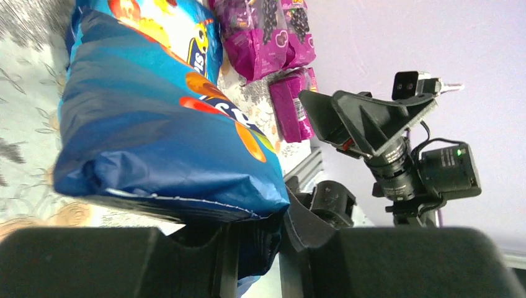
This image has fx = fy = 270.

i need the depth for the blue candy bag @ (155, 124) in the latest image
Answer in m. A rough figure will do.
Somewhere near 0.08 metres.

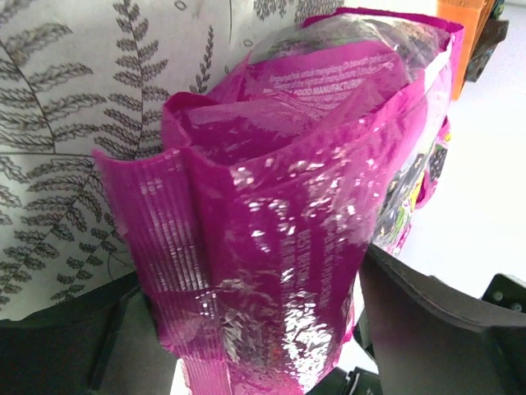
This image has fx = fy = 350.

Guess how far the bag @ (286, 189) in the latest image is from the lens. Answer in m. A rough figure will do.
I'd say 0.08 metres.

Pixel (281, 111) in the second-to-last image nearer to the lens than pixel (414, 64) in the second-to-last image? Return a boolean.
True

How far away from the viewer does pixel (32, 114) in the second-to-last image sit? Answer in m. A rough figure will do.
It's roughly 0.21 metres from the lens.

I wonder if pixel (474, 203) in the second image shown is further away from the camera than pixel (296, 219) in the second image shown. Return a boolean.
True

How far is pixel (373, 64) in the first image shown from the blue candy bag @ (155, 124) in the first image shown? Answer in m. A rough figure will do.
I get 0.72 metres.

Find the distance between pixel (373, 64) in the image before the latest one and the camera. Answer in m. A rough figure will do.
About 0.69 metres from the camera.

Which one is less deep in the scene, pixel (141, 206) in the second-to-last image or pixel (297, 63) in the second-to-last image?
It looks like pixel (141, 206) in the second-to-last image is nearer.

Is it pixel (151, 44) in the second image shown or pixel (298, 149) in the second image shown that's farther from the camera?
Pixel (151, 44) in the second image shown, I'd say.

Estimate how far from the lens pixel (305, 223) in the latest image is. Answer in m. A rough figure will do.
Around 0.08 metres.

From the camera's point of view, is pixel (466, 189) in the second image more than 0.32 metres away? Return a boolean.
True

